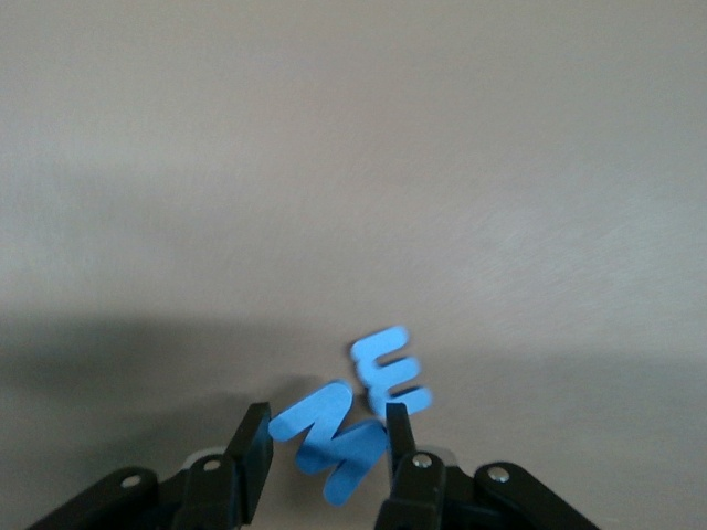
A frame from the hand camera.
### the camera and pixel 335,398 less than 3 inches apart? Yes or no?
No.

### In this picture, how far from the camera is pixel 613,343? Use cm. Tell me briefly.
Pixel 613,343 has a depth from the camera of 18.8 centimetres.

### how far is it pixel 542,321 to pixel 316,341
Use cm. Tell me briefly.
The 3D distance between pixel 542,321 and pixel 316,341 comes to 10.1 centimetres.

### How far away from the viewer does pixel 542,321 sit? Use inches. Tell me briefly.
Looking through the camera, pixel 542,321 is about 7.5 inches away.

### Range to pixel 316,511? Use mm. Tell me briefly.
Along the camera's viewing axis, pixel 316,511 is 185 millimetres out.

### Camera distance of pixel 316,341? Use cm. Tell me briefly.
The z-distance from the camera to pixel 316,341 is 19.2 centimetres.

